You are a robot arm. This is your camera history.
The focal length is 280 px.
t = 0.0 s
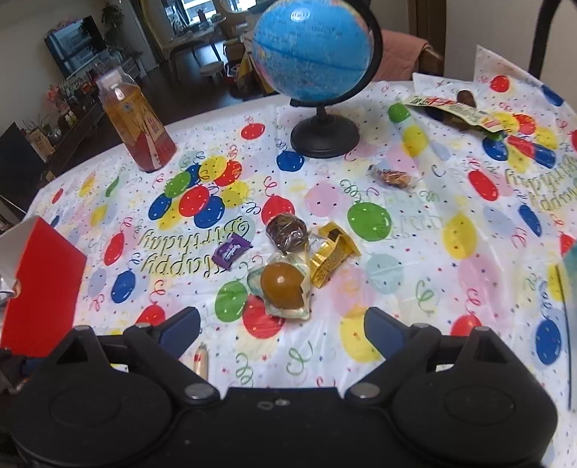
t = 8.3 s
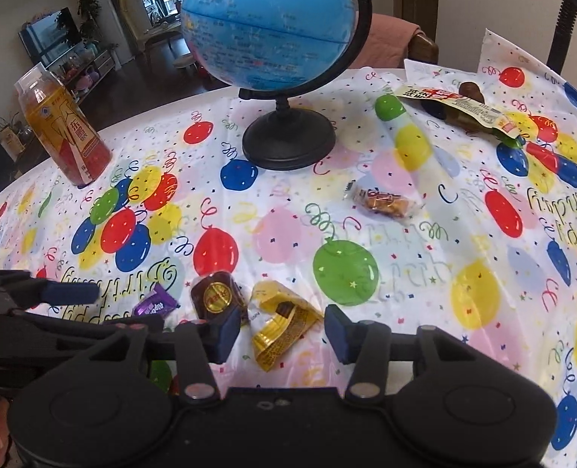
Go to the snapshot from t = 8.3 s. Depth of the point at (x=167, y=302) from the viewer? 19.5 cm.
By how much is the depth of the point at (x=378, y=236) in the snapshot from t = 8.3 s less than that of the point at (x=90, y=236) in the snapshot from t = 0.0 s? 16.7 cm.
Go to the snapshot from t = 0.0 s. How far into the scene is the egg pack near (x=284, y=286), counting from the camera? 23.4 cm.
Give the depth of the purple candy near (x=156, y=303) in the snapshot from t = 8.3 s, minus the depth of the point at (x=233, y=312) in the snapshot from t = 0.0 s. -6.3 cm.
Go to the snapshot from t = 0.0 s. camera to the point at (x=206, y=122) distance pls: 48.1 cm.
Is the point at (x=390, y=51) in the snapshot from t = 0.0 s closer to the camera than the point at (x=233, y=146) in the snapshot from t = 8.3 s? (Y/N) N.
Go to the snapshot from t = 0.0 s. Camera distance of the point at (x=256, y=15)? 193.6 cm.
